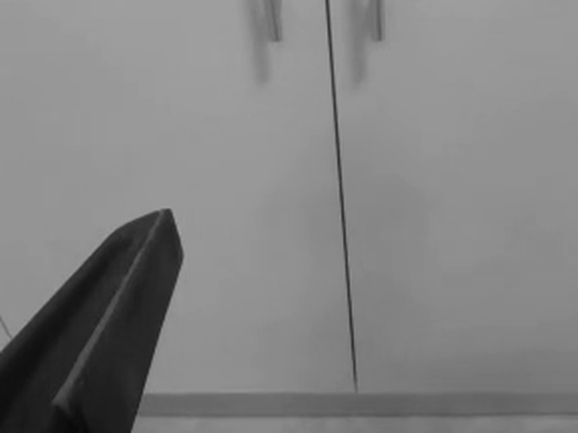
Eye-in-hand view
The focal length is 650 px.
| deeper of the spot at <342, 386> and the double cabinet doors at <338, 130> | The spot at <342, 386> |
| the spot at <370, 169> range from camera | 59.8cm |
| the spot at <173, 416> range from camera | 90.3cm |
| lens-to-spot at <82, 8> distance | 55.1cm |
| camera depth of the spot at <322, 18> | 52.6cm |
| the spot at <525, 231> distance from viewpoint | 61.5cm |
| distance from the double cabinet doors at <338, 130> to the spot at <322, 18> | 9.8cm |
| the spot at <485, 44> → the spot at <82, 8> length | 32.2cm |
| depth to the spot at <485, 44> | 51.8cm |
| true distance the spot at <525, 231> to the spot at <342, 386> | 29.8cm |
